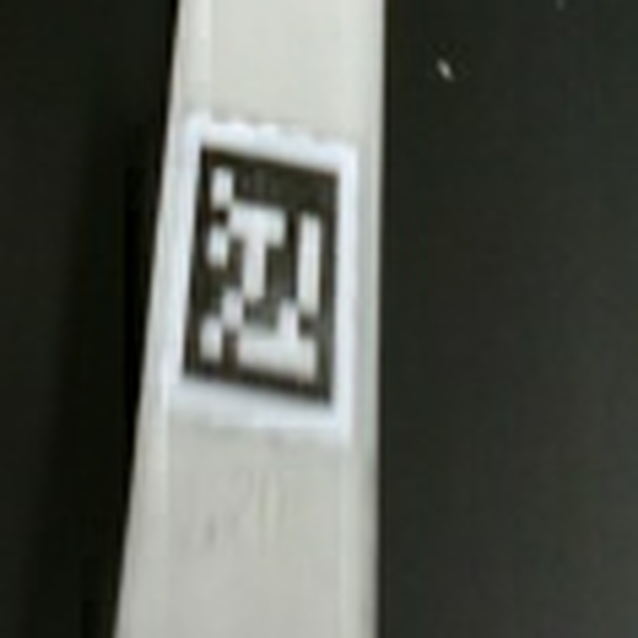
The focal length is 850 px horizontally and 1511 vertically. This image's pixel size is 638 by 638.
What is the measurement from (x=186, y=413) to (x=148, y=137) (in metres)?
0.05

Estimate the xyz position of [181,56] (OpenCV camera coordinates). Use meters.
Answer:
(-0.020, -0.021, 0.120)

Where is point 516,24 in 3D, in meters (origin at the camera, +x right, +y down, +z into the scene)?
(0.038, -0.032, 0.165)

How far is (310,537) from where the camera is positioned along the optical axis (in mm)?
104

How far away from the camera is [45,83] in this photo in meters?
0.15

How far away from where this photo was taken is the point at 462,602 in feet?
0.45

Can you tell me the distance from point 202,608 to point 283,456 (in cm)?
1.4

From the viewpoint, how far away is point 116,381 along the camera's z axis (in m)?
0.14

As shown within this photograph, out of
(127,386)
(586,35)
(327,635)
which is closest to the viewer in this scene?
(327,635)

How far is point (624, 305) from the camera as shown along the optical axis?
0.15m

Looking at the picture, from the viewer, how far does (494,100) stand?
0.16m

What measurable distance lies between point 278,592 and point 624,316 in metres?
0.08

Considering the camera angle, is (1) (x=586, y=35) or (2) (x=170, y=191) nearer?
(2) (x=170, y=191)

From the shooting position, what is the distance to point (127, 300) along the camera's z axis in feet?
0.46

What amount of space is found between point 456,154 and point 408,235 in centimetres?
1.4

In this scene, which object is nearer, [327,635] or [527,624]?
[327,635]

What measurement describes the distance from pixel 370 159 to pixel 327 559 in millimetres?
33

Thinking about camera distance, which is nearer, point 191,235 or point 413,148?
point 191,235

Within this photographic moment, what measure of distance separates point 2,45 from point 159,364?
0.06 metres

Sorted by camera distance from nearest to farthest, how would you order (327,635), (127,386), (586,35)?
(327,635) < (127,386) < (586,35)

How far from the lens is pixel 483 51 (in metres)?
0.16

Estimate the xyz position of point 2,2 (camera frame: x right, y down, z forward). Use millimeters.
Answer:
(-58, -32, 151)

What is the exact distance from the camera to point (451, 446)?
0.14 meters
